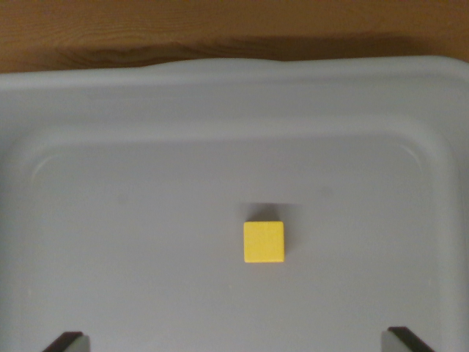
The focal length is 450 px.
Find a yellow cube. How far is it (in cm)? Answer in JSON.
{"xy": [264, 247], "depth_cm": 49.1}
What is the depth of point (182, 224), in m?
0.536
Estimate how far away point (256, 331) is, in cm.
52.5
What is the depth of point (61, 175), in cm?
54.7
